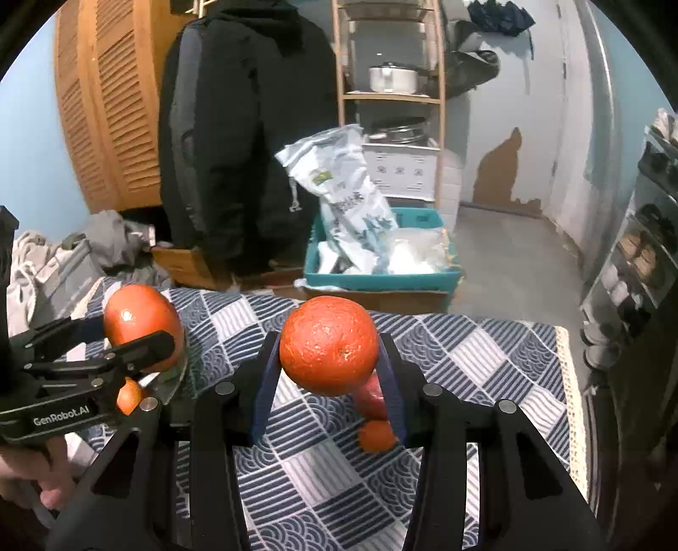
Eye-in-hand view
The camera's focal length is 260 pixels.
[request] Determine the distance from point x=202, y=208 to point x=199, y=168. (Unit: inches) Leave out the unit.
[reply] 4
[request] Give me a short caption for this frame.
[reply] Gripper holding an orange fruit
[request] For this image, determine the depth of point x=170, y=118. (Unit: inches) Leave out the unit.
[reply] 20
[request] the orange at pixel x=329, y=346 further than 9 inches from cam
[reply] no
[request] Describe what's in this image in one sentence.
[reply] A black gripper holds a round orange fruit above a table with a patterned cloth, with a second gripper on the left and a cluttered room with hanging jackets and shelves behind.
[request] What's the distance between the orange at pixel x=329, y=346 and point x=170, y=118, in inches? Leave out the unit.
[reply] 29
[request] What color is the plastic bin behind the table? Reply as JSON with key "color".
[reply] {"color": "teal"}
